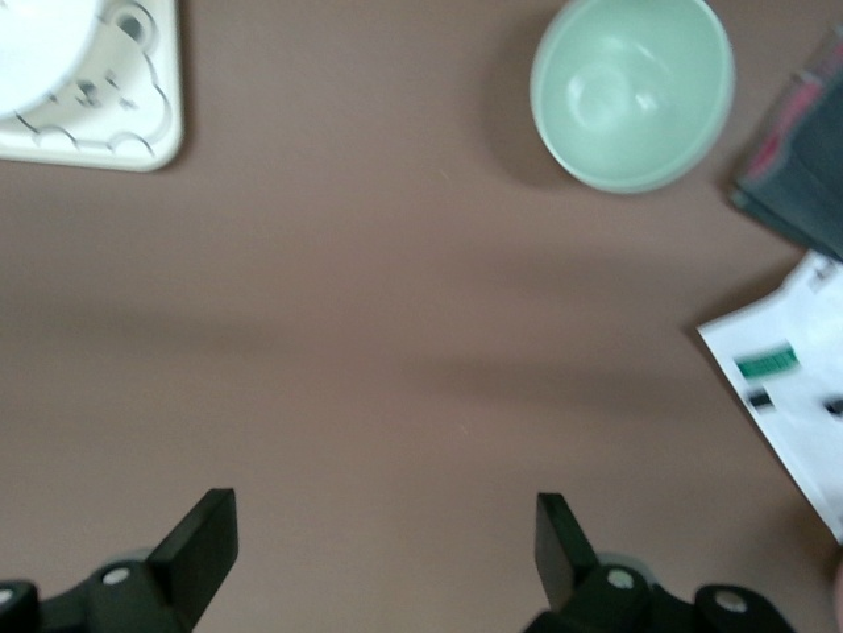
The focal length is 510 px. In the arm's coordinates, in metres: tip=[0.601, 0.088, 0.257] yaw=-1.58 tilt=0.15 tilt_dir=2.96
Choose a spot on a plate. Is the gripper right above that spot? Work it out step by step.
Plate: pixel (45, 33)
Spot straight below the gripper: (416, 307)
Offset right in the picture ≈ -0.260 m
Offset up in the picture ≈ 0.203 m
Picture right, in the arm's axes = (cos(yaw), sin(yaw)) = (cos(-1.58), sin(-1.58)) = (-0.009, -1.000)
Picture up, in the arm's axes = (-sin(yaw), cos(yaw)) = (1.000, -0.009)
Move = offset right × picture right + offset up × picture up = -0.260 × (-0.009, -1.000) + 0.203 × (1.000, -0.009) = (0.205, 0.258) m
Target = tip + move = (0.601, 0.088) + (0.205, 0.258) = (0.806, 0.346) m
Distance to move = √(0.205² + 0.258²) = 0.330 m
Lined up (within 0.02 m)? 0.330 ≥ 0.02, so no
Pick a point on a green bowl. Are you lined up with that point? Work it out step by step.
Green bowl: pixel (634, 78)
Spot straight below the gripper: (416, 307)
Offset right in the picture ≈ 0.154 m
Offset up in the picture ≈ 0.168 m
Picture right, in the arm's axes = (cos(yaw), sin(yaw)) = (cos(-1.58), sin(-1.58)) = (-0.009, -1.000)
Picture up, in the arm's axes = (-sin(yaw), cos(yaw)) = (1.000, -0.009)
Move = offset right × picture right + offset up × picture up = 0.154 × (-0.009, -1.000) + 0.168 × (1.000, -0.009) = (0.167, -0.156) m
Target = tip + move = (0.601, 0.088) + (0.167, -0.156) = (0.768, -0.068) m
Distance to move = √(0.167² + (-0.156)²) = 0.229 m
Lined up (within 0.02 m)? 0.229 ≥ 0.02, so no
